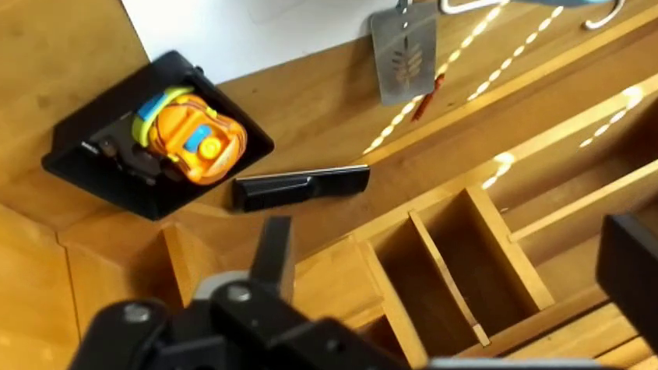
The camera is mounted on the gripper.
**Question:** How far is the toy at <206, 139> from where the picture was taken?
**Answer:** about 561 millimeters

**Question:** The black tray at <102, 112> is how far from the camera?
**Answer:** about 526 millimeters

**Question:** How far away from the viewer does the surface at <149, 294> sit?
**Answer:** about 801 millimeters

**Question:** In this picture, how far from the camera is the surface at <2, 56>?
**Answer:** about 479 millimeters

**Question:** What is the depth value of the surface at <61, 261>?
**Answer:** about 674 millimeters

**Question:** Range to the surface at <525, 301>?
**Answer:** about 624 millimeters

